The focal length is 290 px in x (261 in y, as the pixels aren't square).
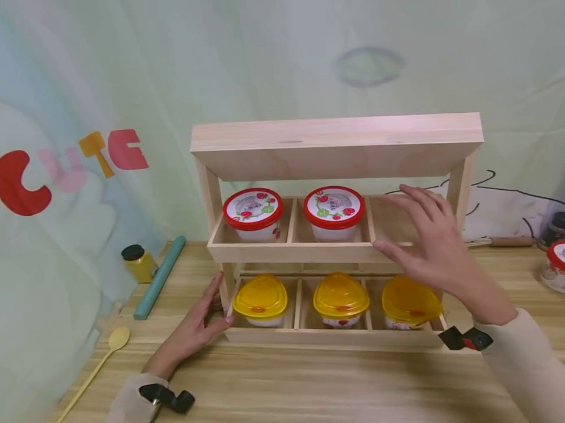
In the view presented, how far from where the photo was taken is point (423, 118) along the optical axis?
1.241 ft

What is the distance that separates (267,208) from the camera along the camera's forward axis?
1.509 feet

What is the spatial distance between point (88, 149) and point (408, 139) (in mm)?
541

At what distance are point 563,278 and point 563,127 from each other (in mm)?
323

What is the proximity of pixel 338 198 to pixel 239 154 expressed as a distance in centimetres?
17.4

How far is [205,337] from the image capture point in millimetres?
497

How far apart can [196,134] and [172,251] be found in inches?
16.71

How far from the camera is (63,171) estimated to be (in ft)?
1.641

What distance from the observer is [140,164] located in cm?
64.1

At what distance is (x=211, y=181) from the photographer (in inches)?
19.17

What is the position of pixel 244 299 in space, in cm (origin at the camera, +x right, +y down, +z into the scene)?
(-6.5, 16.9, 50.5)

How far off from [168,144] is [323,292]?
461 mm

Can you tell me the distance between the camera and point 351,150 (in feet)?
1.314

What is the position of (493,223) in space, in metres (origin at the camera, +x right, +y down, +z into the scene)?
(0.499, 0.030, 0.652)

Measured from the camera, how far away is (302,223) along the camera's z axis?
1.714 ft

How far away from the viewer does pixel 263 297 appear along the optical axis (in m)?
0.502

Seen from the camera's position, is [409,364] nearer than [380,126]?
No

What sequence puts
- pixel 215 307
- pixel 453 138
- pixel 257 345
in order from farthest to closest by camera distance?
pixel 215 307, pixel 257 345, pixel 453 138

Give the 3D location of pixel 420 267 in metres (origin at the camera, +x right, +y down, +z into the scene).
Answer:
(0.174, 0.079, 0.352)

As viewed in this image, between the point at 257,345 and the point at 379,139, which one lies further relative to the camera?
the point at 257,345

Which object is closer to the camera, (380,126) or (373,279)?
(380,126)

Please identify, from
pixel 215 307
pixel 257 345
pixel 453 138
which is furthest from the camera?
pixel 215 307

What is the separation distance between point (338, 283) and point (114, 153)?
1.755ft
